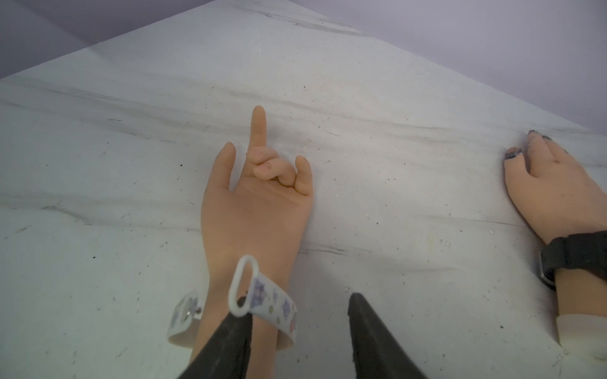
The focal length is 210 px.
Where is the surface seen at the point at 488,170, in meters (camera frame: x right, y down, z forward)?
(0.233, -0.017, 0.262)

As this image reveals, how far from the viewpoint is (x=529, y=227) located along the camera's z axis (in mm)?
225

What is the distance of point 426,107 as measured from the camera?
0.315m

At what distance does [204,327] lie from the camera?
11.2 centimetres

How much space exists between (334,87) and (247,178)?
21.0 cm

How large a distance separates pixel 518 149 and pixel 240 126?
343mm

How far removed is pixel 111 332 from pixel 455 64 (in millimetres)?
567

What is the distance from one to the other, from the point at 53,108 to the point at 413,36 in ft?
1.837

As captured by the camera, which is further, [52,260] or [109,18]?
[109,18]

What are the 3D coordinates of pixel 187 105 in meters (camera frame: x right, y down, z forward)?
(-0.144, -0.095, 0.272)

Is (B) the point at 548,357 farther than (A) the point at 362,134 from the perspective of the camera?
No

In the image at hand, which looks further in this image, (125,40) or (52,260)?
(125,40)

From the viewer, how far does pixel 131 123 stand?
0.248 m

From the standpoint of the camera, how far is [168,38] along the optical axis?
352mm

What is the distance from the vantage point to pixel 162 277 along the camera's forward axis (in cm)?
16.8

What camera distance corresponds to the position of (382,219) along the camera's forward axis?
8.39 inches

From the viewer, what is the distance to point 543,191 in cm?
21.4

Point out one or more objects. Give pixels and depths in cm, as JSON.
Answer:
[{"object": "white patterned watch", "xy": [272, 303], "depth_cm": 9.3}]
